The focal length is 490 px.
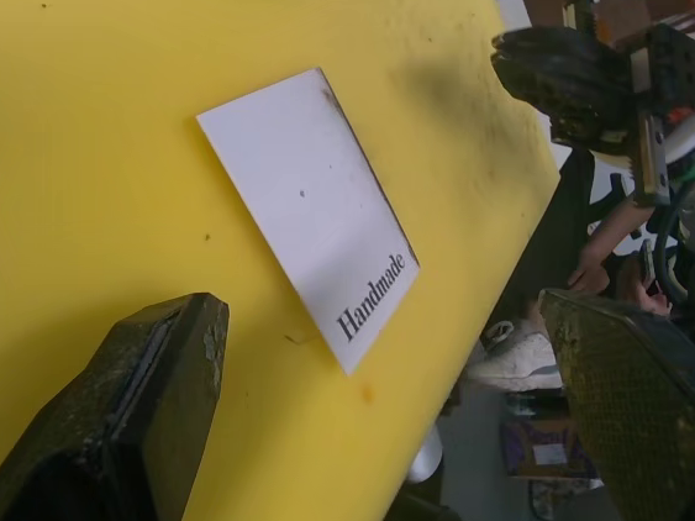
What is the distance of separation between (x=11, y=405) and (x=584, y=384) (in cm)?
9.9

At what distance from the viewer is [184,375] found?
0.07 meters

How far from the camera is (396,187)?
0.21 meters

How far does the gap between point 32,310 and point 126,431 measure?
4.2cm

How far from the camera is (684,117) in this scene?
231mm

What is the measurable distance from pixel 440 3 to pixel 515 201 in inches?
5.41

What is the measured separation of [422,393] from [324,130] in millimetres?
105

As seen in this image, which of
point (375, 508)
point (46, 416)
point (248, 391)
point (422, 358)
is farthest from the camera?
point (422, 358)

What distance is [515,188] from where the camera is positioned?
344mm

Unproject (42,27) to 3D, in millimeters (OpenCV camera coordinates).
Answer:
(-63, -48, 100)

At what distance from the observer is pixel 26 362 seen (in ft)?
0.27

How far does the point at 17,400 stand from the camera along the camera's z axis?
0.08 m

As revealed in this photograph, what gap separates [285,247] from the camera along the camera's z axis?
13.9 centimetres

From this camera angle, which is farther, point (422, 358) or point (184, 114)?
point (422, 358)

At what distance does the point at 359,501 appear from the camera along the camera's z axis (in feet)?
0.47

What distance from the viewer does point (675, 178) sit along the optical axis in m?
0.27

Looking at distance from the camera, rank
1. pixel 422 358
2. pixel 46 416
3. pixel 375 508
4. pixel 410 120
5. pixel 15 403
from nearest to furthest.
1. pixel 46 416
2. pixel 15 403
3. pixel 375 508
4. pixel 422 358
5. pixel 410 120

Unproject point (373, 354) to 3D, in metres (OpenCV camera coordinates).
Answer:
(0.009, 0.032, 0.165)

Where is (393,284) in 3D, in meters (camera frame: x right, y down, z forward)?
(0.017, 0.009, 0.183)

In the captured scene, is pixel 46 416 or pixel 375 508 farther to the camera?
pixel 375 508

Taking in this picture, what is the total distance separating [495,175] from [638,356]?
0.26m

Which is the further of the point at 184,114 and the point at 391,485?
the point at 391,485

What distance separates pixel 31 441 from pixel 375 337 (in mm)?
121
